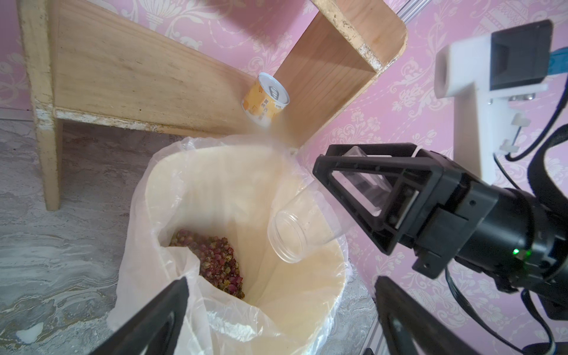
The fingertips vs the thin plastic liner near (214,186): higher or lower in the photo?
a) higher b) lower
b) lower
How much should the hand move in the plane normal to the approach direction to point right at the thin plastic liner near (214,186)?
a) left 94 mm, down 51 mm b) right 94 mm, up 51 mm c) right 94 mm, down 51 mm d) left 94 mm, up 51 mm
a) left 94 mm, down 51 mm
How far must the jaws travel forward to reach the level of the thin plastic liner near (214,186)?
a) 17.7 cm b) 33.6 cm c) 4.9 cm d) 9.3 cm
a) 17.7 cm
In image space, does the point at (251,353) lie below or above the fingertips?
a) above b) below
b) below
